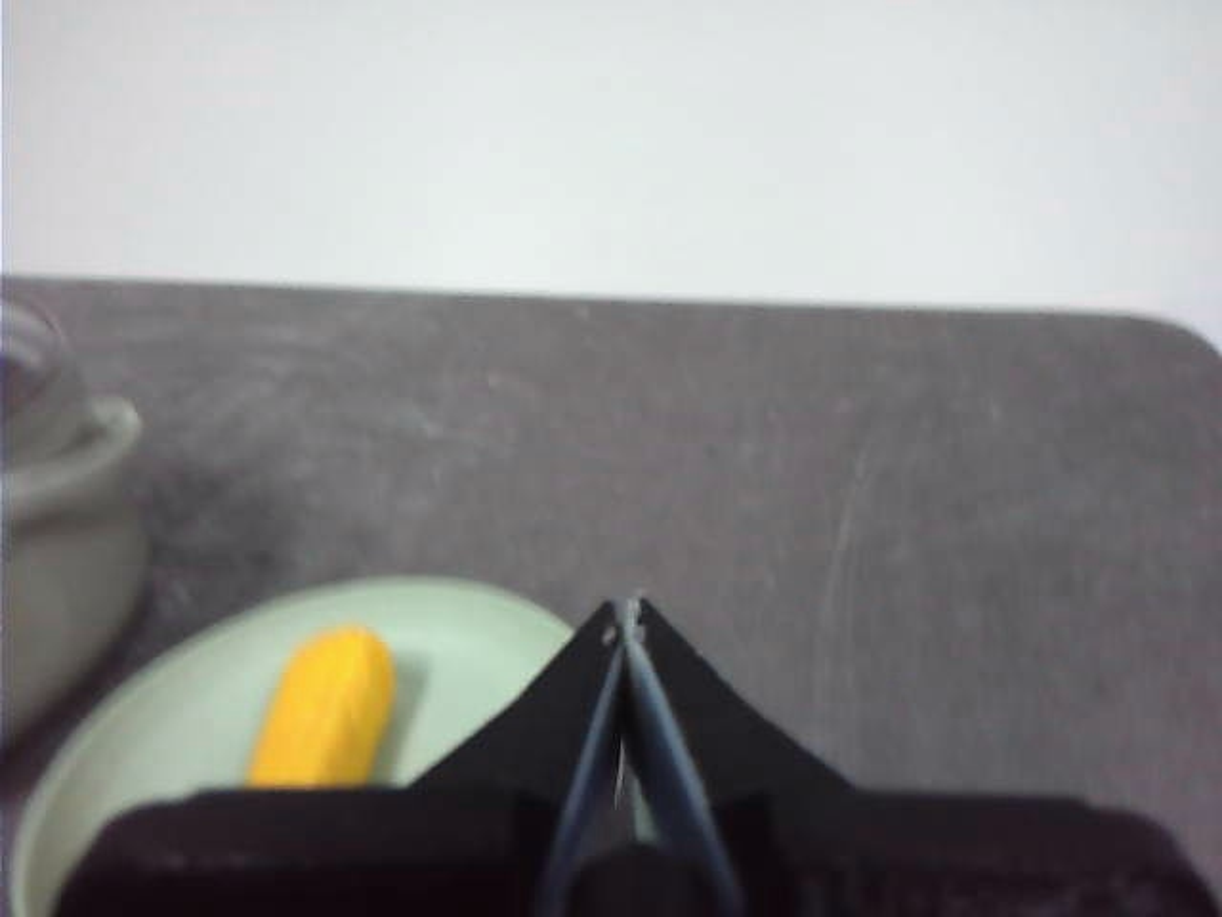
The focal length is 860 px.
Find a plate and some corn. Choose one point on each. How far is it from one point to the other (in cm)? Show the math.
Plate: at (176, 730), depth ≈ 34.0 cm
Corn: at (329, 715), depth ≈ 30.6 cm
Offset across the image ≈ 7.3 cm
Depth offset = 34.0 − 30.6 = 3.4 cm
Distance = √(offset across the image² + depth offset²) = √(7.3² + 3.4²) = 8.1 cm
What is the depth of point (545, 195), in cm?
76.8
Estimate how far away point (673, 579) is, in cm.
43.1
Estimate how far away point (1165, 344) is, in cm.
67.4
